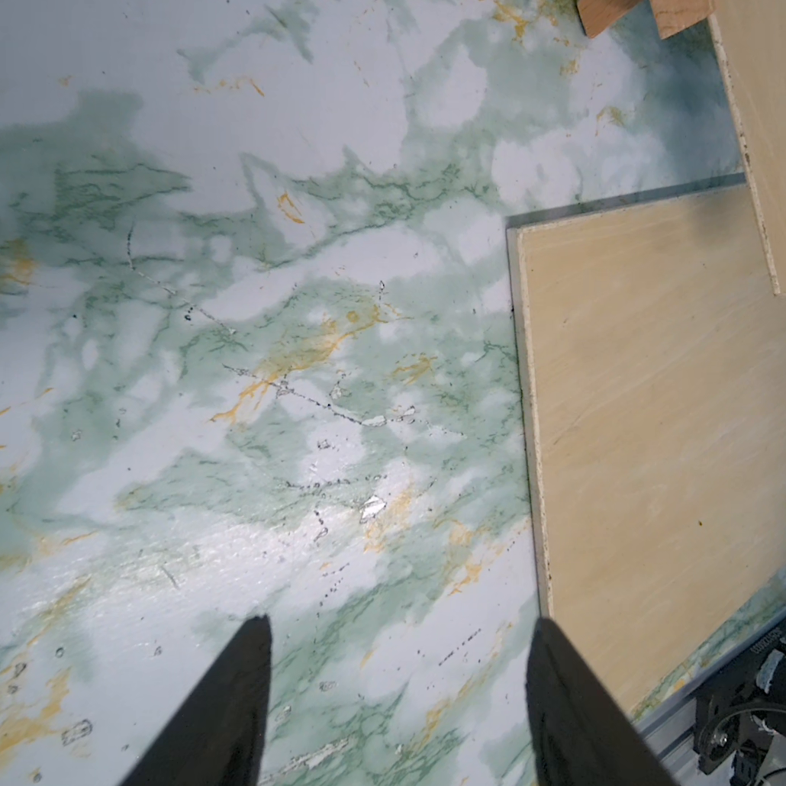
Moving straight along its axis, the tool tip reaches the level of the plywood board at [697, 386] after 23cm.
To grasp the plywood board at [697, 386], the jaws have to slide right.
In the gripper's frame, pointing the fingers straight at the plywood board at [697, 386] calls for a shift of 20cm right and 8cm down.
